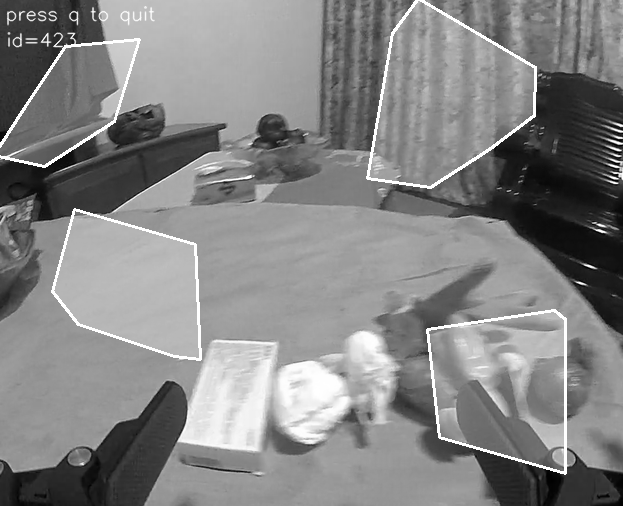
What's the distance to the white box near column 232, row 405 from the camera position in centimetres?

21.5 centimeters

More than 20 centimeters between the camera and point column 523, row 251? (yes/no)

yes

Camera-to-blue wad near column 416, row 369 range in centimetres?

22.9 centimeters

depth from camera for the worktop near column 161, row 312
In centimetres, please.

35.6 centimeters

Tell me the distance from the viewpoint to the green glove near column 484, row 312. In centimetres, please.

22.9 centimeters

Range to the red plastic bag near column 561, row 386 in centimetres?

20.2 centimeters

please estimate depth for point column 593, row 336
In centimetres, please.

26.3 centimeters

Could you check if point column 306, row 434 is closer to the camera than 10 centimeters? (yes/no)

no

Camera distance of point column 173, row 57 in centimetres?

152.6 centimeters

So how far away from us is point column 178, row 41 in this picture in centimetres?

150.8 centimeters

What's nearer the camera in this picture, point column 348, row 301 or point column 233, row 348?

point column 233, row 348

